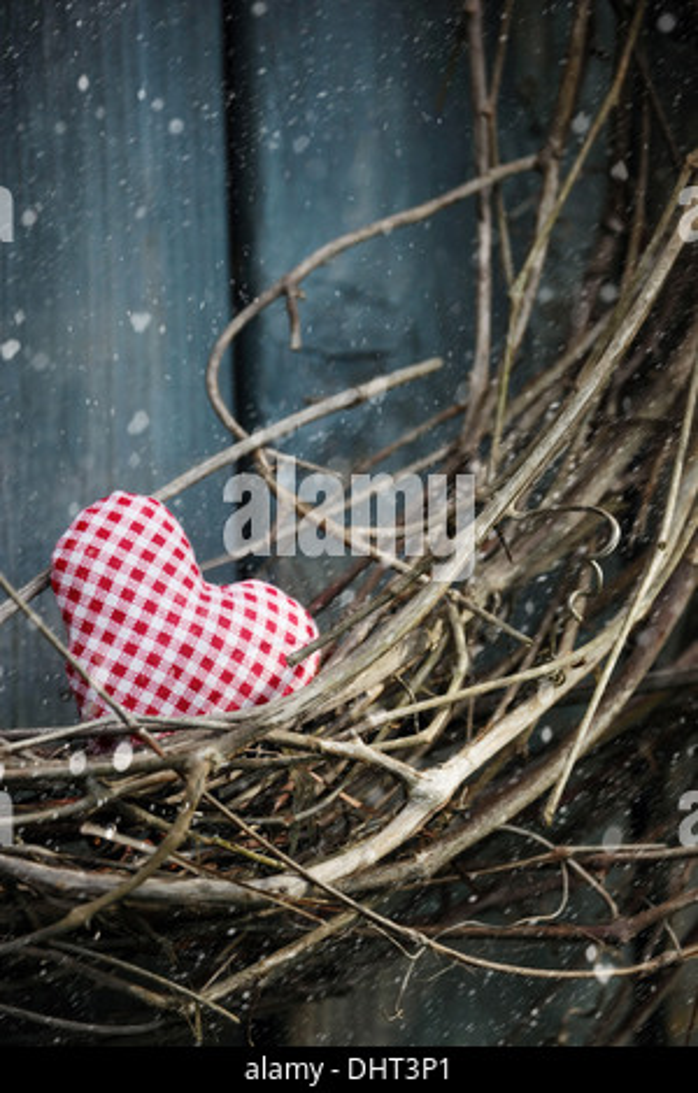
1. Compute the real length of the gingham fabric heart at column 168, row 619.
approximately 2.8 in
2. What distance separates the gingham fabric heart at column 168, row 619 from the camera?
approximately 23.9 in
